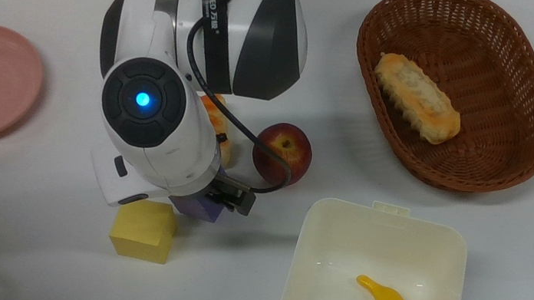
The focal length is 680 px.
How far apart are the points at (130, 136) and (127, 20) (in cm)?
11.2
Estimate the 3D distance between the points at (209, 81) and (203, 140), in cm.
5.6
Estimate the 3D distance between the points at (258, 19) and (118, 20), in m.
0.124
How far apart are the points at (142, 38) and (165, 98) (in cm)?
6.5
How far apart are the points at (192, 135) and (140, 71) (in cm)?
6.6
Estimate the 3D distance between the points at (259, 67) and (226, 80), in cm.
3.6
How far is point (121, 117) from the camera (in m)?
0.551
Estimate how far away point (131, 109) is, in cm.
55.0
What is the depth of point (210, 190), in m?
0.769
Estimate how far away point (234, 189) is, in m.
0.791
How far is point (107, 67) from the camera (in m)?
0.608
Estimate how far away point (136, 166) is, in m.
0.606
